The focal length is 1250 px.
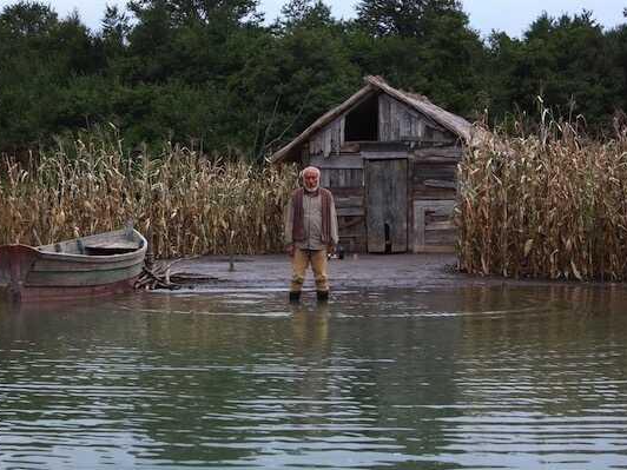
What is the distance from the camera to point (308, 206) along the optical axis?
50.5 ft

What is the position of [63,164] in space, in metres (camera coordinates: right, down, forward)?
(-4.53, -1.28, 22.57)

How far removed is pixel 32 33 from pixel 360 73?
18467mm

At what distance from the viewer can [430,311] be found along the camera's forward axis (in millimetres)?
14784

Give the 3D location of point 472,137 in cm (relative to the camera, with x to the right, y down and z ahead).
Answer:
(258, -160, 2042)

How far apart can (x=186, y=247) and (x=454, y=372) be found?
46.8 ft

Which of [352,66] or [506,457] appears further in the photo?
[352,66]

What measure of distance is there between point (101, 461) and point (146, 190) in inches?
659

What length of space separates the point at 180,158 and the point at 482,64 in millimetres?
17252

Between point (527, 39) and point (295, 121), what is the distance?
1082cm

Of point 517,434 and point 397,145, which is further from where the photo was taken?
point 397,145

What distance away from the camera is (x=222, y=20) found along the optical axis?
44838mm

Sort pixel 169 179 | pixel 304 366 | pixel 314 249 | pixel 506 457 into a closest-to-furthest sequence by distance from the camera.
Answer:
pixel 506 457
pixel 304 366
pixel 314 249
pixel 169 179

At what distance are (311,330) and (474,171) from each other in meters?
7.37

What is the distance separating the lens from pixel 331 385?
9.31 metres

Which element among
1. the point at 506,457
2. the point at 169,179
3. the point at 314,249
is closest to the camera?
the point at 506,457

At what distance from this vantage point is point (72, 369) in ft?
33.4

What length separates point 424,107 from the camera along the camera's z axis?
25233 mm

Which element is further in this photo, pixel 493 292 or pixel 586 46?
pixel 586 46

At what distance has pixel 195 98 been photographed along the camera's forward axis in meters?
38.7

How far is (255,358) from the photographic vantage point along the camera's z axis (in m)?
10.8

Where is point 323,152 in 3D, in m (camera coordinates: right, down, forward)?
(0.21, -1.72, 26.05)

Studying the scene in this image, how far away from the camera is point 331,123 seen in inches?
1023
